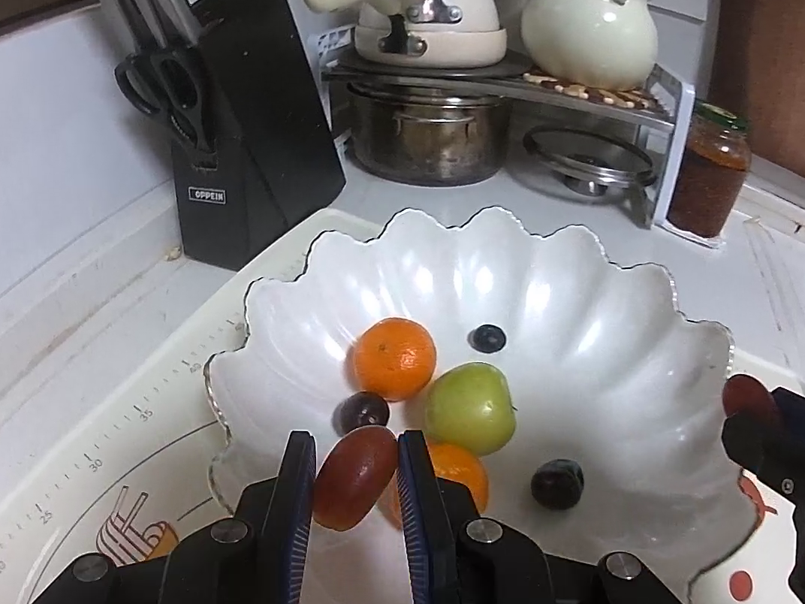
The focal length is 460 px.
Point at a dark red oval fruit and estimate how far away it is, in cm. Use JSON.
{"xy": [358, 469], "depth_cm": 11.3}
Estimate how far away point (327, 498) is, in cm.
11.4
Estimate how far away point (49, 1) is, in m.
0.266
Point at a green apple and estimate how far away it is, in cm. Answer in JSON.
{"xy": [471, 412], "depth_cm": 21.5}
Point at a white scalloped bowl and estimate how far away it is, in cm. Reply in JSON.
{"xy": [616, 385], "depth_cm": 25.9}
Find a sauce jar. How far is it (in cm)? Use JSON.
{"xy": [717, 157], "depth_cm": 34.8}
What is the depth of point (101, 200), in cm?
35.3
